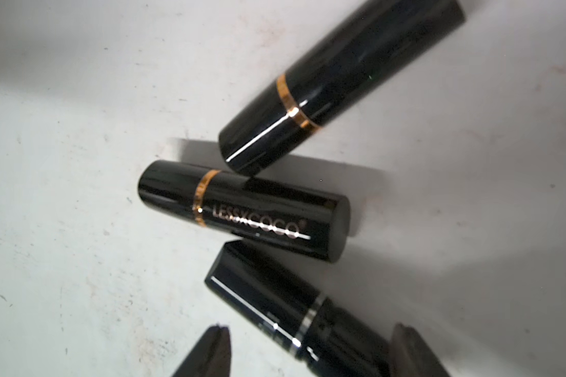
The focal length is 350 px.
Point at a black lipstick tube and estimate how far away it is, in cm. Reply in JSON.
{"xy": [411, 13], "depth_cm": 8.2}
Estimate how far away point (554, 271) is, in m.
0.092
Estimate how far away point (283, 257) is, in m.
0.127
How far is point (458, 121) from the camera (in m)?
0.097
